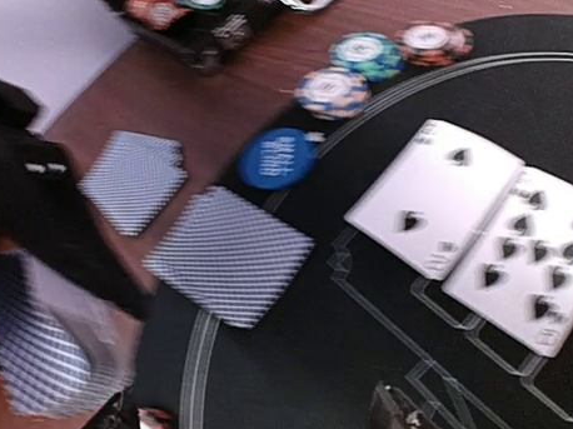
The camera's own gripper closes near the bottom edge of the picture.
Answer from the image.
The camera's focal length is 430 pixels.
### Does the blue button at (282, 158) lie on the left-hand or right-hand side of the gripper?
right

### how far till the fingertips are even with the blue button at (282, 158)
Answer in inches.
~7.7in

